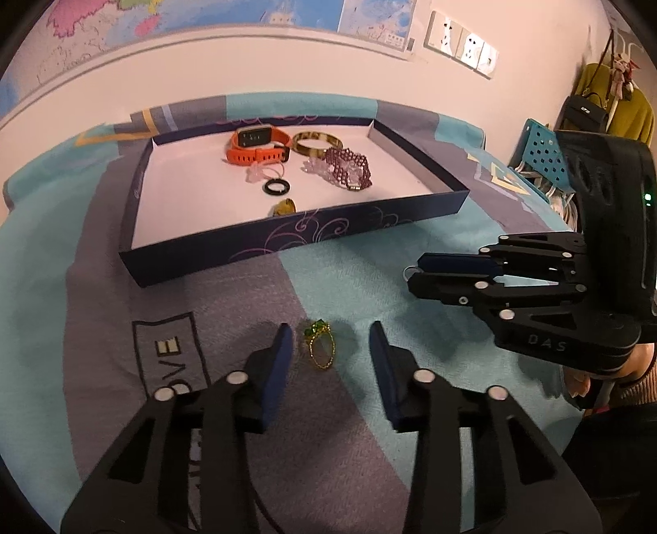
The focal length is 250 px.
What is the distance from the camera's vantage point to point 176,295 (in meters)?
0.130

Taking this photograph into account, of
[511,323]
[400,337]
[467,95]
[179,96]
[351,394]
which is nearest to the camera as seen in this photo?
[511,323]

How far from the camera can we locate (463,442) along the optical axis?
0.102 meters

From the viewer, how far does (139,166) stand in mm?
164

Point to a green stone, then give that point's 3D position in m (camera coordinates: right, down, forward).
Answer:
(320,347), at (-0.005, 0.044, 0.130)

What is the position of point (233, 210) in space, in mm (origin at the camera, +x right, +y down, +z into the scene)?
(-75, -43, 183)

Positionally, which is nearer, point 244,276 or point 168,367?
point 168,367

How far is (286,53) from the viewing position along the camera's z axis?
26.5 cm

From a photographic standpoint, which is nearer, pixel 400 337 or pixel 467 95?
pixel 400 337

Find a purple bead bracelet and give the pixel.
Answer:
(349,166)

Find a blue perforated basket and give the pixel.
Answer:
[542, 152]

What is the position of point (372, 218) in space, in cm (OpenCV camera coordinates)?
(3.1, -3.5, 18.4)

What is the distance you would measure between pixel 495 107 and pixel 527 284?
1.988ft

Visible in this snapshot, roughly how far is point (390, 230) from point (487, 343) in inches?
4.67

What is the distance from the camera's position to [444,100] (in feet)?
1.410

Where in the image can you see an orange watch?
[257,148]

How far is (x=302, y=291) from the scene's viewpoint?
0.494ft

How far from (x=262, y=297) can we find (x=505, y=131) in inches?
34.19

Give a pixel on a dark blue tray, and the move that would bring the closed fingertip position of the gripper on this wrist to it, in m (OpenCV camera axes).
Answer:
[296, 234], offset (-0.022, -0.054, 0.030)

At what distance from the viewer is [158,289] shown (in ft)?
0.424

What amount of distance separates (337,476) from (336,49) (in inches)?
18.74

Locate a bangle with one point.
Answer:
(318, 144)

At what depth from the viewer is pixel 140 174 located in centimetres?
16.1
